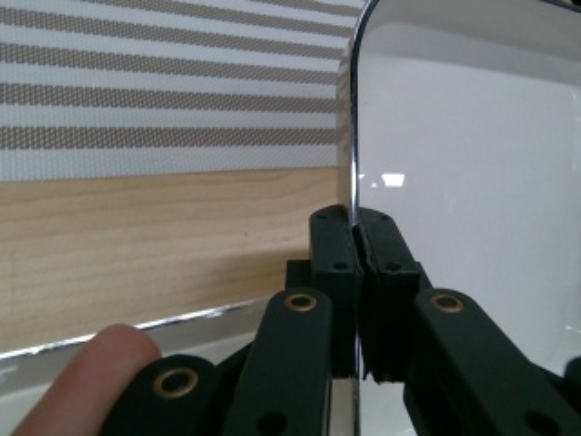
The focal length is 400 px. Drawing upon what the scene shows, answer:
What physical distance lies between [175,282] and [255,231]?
0.043 meters

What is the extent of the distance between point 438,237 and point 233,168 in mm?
104

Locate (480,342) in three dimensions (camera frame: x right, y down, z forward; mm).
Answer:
(29, 19, 59)

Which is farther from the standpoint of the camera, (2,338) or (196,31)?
(196,31)

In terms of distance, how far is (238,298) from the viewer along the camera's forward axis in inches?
6.77

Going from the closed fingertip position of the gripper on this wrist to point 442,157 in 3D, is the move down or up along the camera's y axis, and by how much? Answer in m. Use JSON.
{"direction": "up", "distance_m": 0.032}

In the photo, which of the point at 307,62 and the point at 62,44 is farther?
the point at 307,62

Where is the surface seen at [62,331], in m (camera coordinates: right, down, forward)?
(-0.081, 0.040, 0.144)

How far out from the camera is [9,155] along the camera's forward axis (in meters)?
0.164

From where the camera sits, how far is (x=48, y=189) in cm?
16.3

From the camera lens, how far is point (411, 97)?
0.149 metres

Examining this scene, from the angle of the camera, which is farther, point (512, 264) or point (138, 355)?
point (512, 264)

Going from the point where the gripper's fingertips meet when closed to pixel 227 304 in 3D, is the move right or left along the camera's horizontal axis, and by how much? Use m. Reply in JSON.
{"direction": "left", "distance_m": 0.043}

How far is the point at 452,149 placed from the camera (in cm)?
15.6

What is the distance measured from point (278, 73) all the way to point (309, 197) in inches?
3.30

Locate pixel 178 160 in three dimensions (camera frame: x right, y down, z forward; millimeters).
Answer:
(-52, -27, 189)

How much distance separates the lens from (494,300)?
16.0 cm

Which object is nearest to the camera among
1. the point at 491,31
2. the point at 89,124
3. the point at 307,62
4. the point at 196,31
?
the point at 491,31

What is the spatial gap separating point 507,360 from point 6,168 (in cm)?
18.3

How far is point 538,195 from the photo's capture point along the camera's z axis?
0.543 feet

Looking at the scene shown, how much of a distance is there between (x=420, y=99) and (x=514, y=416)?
5.06 inches

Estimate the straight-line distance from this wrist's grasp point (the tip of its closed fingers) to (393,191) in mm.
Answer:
41

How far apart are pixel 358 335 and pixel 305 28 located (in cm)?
23.8

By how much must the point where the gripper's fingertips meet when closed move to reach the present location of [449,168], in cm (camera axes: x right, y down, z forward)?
(4.7, -2.8, 4.2)

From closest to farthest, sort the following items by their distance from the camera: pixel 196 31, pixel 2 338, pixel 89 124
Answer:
pixel 2 338
pixel 89 124
pixel 196 31

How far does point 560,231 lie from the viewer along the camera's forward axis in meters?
0.167

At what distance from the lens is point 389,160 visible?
0.143 m
